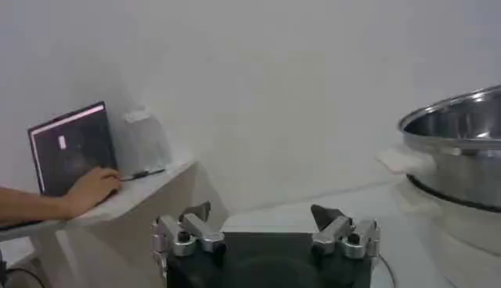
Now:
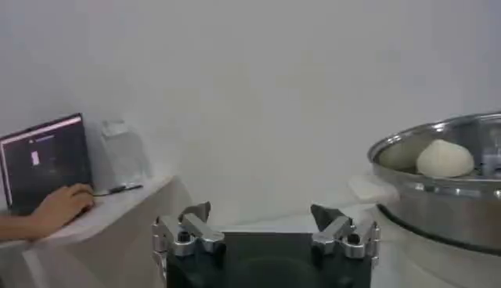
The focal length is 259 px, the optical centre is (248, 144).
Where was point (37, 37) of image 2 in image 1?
[59, 28]
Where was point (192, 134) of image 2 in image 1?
[212, 117]
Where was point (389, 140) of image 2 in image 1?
[421, 112]
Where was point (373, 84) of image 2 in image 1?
[398, 59]
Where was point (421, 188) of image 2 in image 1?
[458, 153]
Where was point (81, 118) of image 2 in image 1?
[103, 106]
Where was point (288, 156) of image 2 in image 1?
[309, 136]
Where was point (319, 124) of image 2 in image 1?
[341, 102]
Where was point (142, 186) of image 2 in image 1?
[164, 171]
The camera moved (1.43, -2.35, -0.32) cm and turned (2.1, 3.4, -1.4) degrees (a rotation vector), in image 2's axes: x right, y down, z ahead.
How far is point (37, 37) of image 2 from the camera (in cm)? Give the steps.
Same point in image 1: (59, 28)
Lens distortion: small
With the camera's turn undone = (59, 28) rotated by (-2.1, -3.4, 1.4) degrees = (41, 29)
Shift in y = 29 − 37 = -8 px, too small to triangulate
Depth ≈ 84.2 cm
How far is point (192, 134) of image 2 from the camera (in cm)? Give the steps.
Same point in image 1: (212, 117)
Lens distortion: small
With the camera's turn undone = (212, 117) rotated by (-2.1, -3.4, 1.4) degrees = (197, 125)
Shift in y = 125 − 134 = -9 px, too small to triangulate
Depth ≈ 79.0 cm
